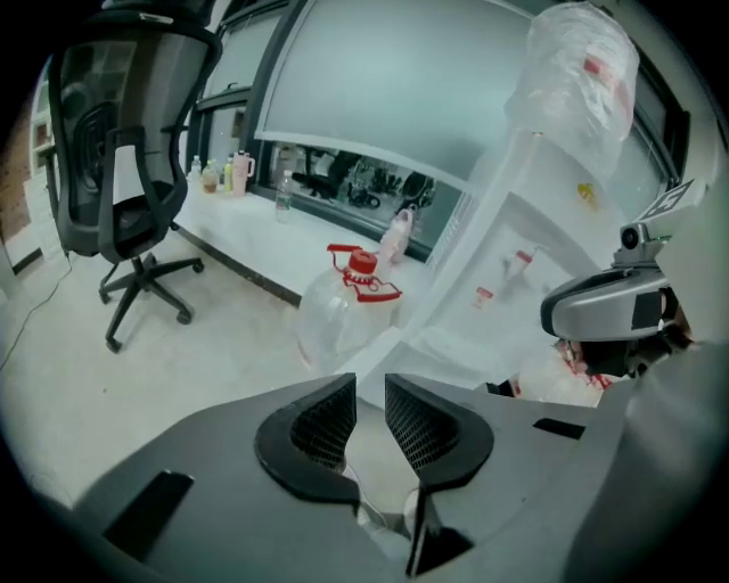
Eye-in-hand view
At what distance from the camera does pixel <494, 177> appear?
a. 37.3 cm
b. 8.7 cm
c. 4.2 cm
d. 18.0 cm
d. 18.0 cm
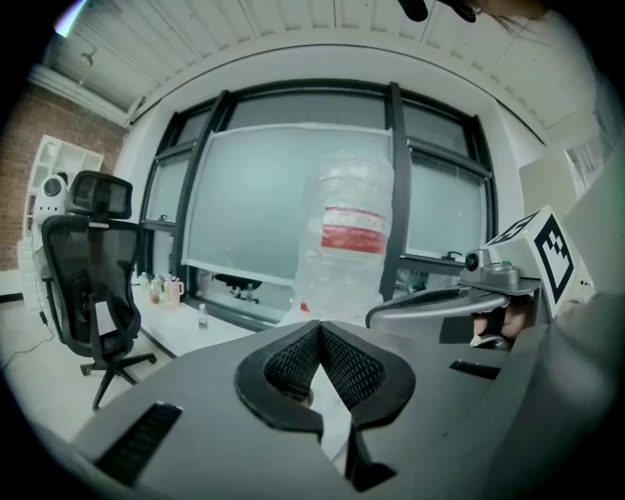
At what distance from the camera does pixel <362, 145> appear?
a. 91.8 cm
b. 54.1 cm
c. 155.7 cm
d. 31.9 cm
a. 91.8 cm
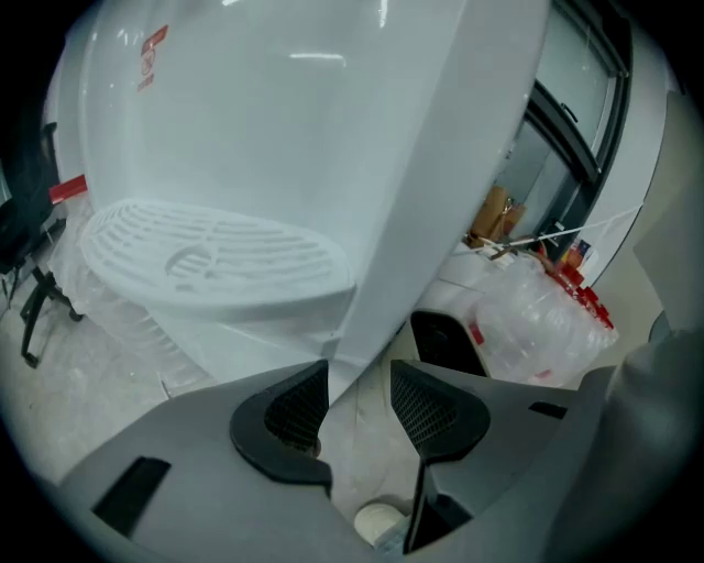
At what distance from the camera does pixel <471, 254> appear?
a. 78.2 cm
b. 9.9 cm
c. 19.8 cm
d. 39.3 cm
d. 39.3 cm
